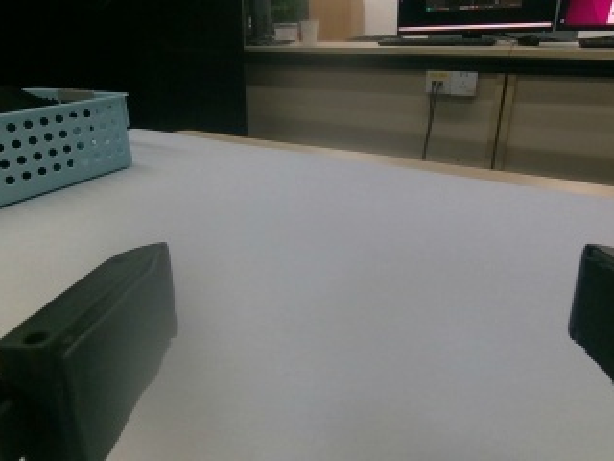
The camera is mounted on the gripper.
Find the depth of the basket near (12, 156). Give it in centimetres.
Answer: 40.6 centimetres
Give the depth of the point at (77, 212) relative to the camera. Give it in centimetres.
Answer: 39.7 centimetres
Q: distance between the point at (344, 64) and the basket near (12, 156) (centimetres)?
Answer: 131.7 centimetres
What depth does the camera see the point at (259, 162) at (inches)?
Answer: 20.3 inches
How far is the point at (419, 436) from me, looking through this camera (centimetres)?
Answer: 16.7 centimetres
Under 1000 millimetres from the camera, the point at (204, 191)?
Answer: yes
